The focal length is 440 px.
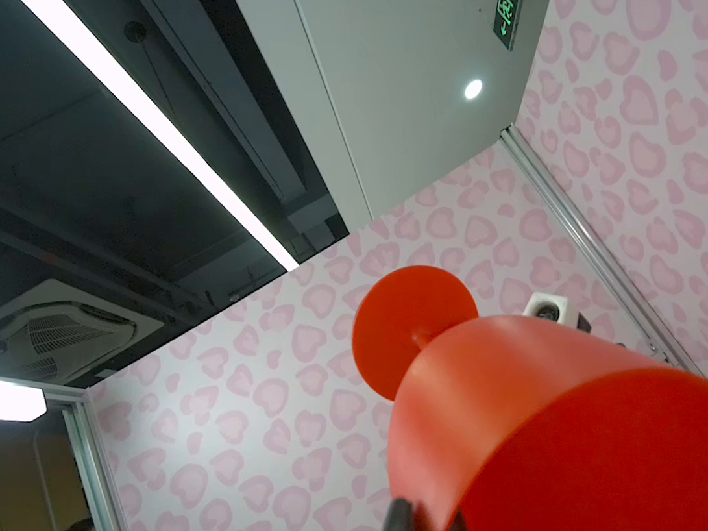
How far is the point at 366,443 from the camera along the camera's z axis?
2.700 ft

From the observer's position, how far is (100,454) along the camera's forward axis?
90.0 cm

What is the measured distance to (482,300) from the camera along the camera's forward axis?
34.00 inches

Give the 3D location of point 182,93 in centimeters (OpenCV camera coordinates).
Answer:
(-94.3, -91.2, 268.6)

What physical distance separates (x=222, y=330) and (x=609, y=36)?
0.853 m

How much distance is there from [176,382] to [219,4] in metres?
1.860

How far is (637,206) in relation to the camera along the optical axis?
0.676m

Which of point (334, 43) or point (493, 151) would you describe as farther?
point (334, 43)

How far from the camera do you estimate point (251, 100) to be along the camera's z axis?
2657 mm

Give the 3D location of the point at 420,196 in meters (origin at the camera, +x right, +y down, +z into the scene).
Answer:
(0.156, -0.143, 0.969)

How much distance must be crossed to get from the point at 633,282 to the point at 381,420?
55.3 centimetres

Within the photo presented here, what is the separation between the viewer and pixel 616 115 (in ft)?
2.099

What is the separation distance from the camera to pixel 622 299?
780 mm

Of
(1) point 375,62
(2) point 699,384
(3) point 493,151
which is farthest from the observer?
(1) point 375,62

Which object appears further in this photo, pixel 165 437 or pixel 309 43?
pixel 309 43

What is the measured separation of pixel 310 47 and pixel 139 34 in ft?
3.374

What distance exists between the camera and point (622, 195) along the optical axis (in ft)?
2.294
